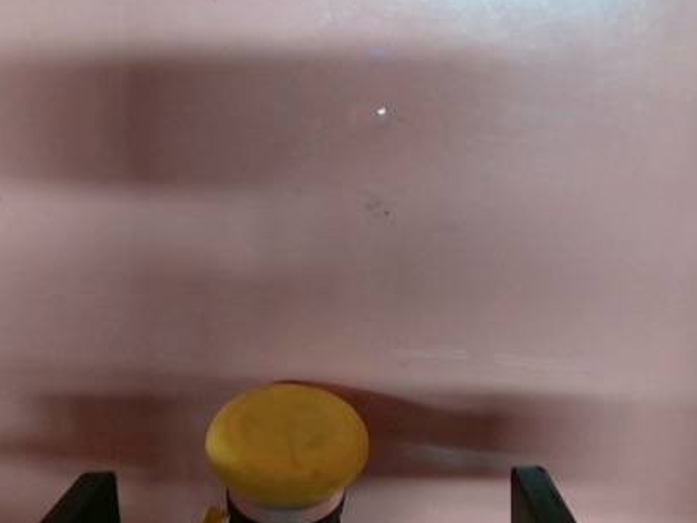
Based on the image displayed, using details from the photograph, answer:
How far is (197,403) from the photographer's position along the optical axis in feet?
0.608

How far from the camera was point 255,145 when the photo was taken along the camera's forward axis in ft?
0.524

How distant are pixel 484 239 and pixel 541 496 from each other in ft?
0.198

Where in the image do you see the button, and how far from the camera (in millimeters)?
[284,508], 156 millimeters

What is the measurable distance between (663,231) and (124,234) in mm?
133

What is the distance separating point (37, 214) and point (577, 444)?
0.154 metres

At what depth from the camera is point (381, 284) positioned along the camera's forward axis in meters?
0.169

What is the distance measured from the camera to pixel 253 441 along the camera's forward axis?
0.527 ft

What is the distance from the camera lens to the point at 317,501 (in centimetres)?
15.6

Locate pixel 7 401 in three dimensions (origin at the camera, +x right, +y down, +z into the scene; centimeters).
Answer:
(-9.6, 3.9, 19.0)

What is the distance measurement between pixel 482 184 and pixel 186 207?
0.239 ft

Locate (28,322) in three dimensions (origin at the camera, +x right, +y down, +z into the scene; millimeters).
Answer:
(-86, 16, 181)

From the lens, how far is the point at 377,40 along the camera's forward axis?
15.0 cm

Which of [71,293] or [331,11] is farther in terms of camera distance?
[71,293]

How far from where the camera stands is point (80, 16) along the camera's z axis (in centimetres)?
15.3

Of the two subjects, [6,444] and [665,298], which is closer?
[665,298]

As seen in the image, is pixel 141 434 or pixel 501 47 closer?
pixel 501 47

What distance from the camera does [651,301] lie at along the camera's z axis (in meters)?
0.165
